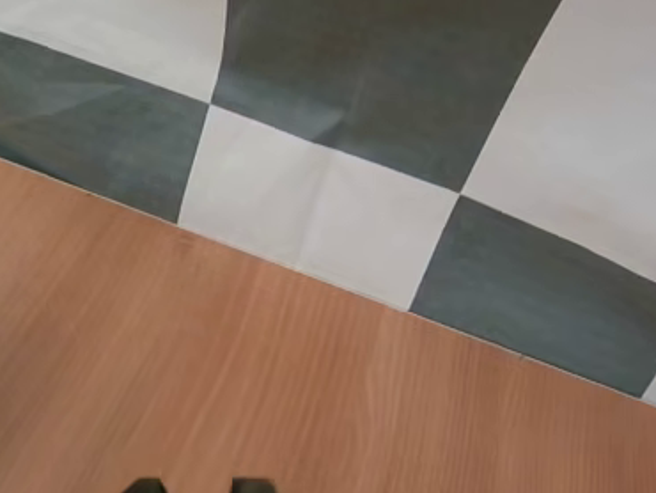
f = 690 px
closer: the spot at pixel (511, 481) or the spot at pixel (609, 2) - The spot at pixel (609, 2).
camera-to-spot at pixel (22, 46) distance - 16.0 inches.
the spot at pixel (84, 11) z-depth - 15.5 inches.
deeper of the spot at pixel (580, 123) and the spot at pixel (362, 305) - The spot at pixel (362, 305).
the spot at pixel (516, 39) depth (from camera) - 13.4 inches.
range the spot at pixel (84, 11) to the spot at pixel (516, 39) - 9.2 inches.
